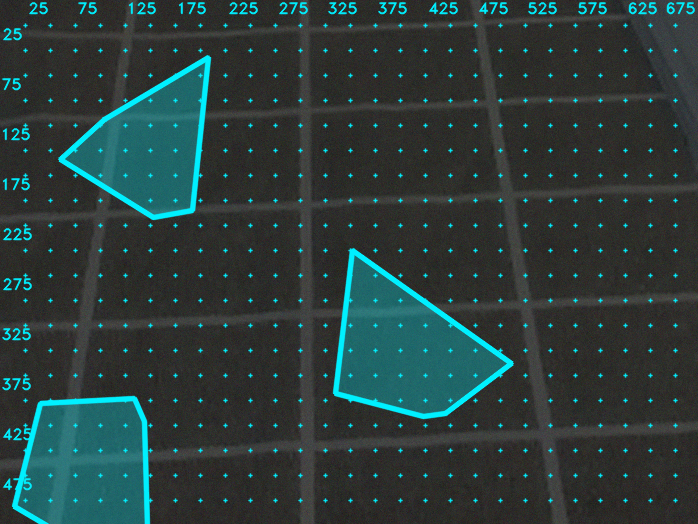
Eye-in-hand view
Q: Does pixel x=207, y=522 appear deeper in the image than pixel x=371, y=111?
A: No.
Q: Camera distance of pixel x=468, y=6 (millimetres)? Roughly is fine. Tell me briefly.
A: Roughly 464 mm.
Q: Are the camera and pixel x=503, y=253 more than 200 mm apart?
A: Yes.
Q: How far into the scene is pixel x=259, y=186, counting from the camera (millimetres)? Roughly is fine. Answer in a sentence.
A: Pixel x=259, y=186 sits about 406 mm away.
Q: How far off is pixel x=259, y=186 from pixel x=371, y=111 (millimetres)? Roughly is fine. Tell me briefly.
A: approx 42 mm
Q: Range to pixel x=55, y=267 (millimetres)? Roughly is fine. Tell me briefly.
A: Somewhere near 387 mm.
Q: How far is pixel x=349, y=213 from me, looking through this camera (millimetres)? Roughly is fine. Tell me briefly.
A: Looks like 397 mm.
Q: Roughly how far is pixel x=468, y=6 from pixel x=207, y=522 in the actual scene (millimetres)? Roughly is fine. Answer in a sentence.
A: They're about 196 mm apart.
